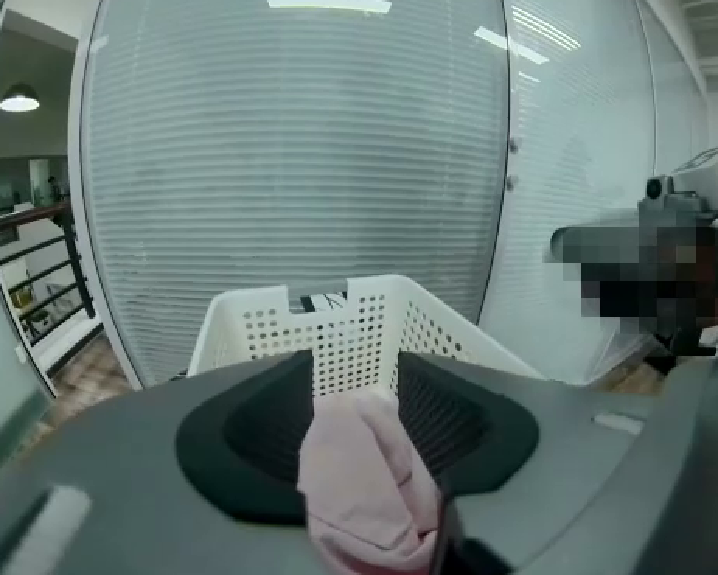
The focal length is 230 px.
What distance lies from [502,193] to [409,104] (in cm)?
35.1

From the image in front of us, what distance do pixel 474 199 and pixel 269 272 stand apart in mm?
558

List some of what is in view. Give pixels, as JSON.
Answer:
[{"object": "pink garment", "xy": [361, 498]}]

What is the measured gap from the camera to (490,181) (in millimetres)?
533

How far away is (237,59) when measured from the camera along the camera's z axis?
0.314m

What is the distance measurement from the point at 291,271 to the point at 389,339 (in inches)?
11.73

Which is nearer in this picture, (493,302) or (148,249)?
(148,249)

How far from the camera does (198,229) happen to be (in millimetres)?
471

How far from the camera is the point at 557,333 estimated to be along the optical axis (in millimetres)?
834

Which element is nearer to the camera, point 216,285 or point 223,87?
point 223,87

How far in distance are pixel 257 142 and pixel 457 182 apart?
1.593ft

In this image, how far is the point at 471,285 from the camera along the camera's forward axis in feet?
2.189

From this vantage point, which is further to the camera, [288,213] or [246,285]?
[246,285]

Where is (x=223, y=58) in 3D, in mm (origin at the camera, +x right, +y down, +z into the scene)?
(-296, -473, 305)

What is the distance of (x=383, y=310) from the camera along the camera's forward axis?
36.1 cm

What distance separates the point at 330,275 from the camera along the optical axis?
1.893 ft

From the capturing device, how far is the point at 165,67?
0.281 metres

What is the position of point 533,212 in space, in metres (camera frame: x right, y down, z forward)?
(0.530, -0.205, 0.587)
